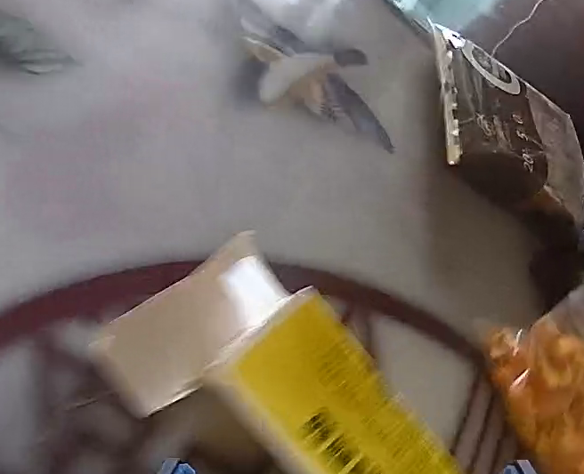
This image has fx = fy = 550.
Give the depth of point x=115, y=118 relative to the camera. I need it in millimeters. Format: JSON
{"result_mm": 219}
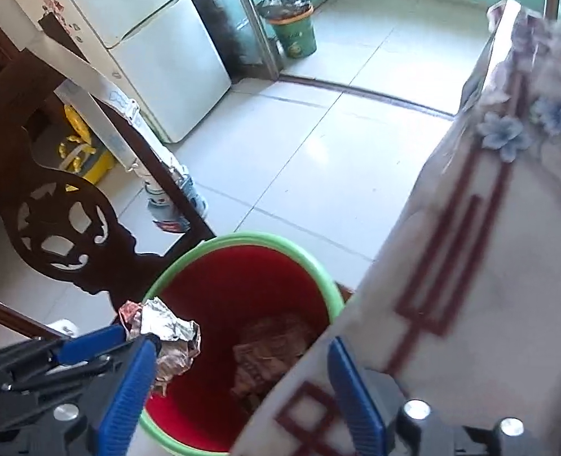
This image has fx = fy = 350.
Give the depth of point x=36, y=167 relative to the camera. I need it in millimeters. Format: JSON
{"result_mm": 406}
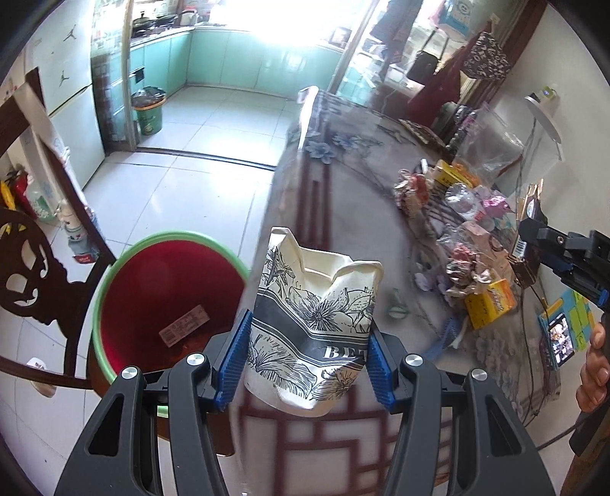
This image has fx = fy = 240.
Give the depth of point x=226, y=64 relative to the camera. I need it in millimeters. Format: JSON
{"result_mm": 1784}
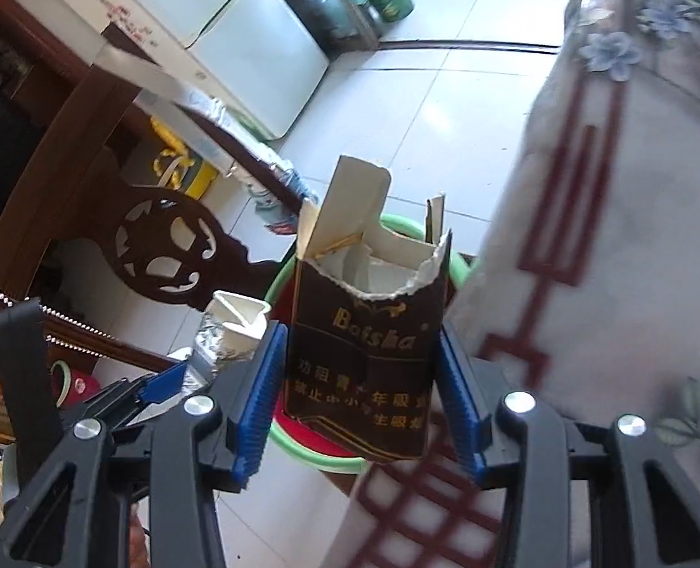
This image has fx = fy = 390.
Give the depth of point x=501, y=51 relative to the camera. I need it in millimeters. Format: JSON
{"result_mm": 1215}
